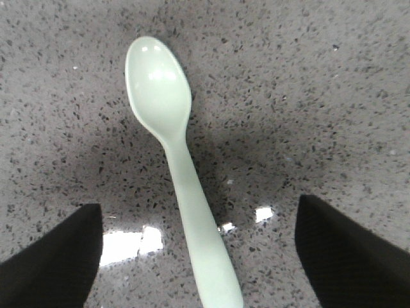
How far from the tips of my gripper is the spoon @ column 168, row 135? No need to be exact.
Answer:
Close to 6 cm.
